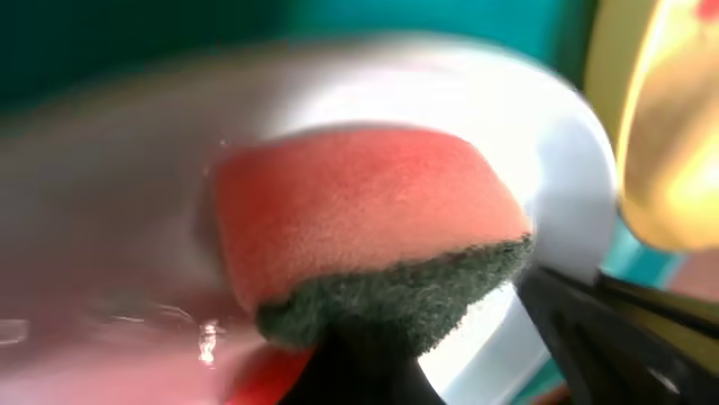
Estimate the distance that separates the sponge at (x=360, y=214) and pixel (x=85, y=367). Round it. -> approximately 7 cm
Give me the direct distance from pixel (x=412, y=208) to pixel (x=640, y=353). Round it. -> approximately 9 cm
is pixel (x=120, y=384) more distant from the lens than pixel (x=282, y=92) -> yes
